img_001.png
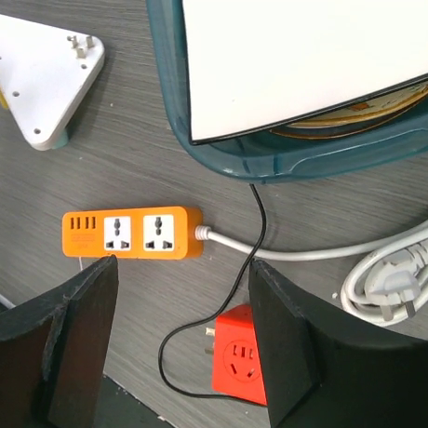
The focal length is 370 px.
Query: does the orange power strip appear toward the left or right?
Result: left
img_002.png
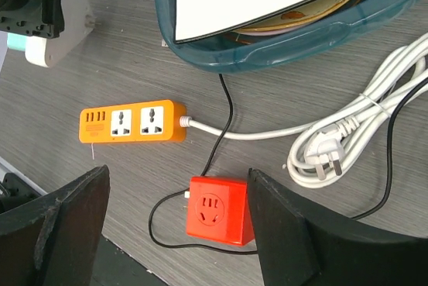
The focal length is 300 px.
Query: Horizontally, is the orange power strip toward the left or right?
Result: left
